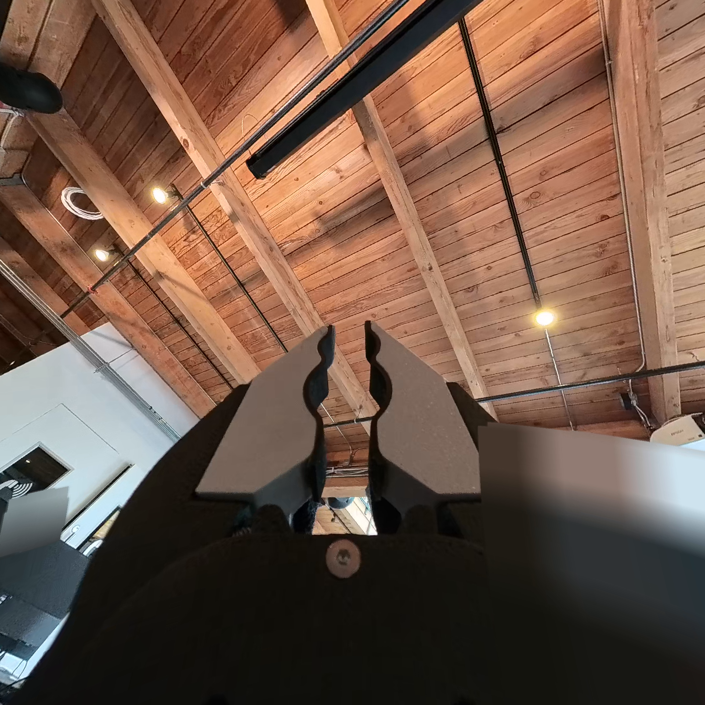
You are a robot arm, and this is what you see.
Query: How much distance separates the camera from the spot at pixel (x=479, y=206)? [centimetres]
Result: 207.8cm.
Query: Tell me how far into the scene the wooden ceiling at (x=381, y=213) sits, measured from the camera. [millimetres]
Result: 2301mm.
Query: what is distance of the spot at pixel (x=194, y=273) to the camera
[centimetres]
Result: 322.5cm.
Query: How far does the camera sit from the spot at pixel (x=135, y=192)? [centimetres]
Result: 290.7cm.
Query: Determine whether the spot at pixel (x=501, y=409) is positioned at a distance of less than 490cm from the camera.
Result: Yes.
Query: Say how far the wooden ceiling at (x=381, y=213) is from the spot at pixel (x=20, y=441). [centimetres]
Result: 443.4cm.
